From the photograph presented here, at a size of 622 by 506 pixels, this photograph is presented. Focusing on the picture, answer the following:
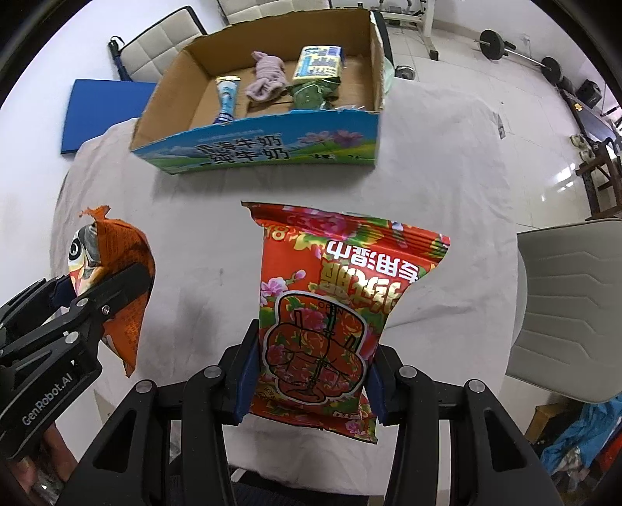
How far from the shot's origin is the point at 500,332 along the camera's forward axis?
229mm

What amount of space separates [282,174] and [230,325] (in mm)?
208

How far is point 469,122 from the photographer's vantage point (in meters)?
0.258

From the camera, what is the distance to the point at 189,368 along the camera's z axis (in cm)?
29.6

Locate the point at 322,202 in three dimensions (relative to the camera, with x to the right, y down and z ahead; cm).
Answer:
(1.5, -7.5, 28.6)

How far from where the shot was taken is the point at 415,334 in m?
0.251

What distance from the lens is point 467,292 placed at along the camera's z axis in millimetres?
244

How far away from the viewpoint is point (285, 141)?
249 millimetres

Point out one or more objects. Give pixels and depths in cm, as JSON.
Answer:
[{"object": "red floral bag", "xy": [331, 311], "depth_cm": 8.4}]

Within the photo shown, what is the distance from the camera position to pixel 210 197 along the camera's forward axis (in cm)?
31.6

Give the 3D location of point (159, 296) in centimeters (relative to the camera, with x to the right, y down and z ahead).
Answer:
(-23.4, 5.1, 31.6)

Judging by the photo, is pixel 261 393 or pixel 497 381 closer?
pixel 261 393

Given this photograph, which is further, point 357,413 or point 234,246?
point 234,246

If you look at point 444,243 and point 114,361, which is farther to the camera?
point 114,361

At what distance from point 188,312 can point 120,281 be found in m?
0.221

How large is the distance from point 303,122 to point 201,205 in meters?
0.193

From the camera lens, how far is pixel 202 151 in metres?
0.271

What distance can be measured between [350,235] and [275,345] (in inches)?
2.08
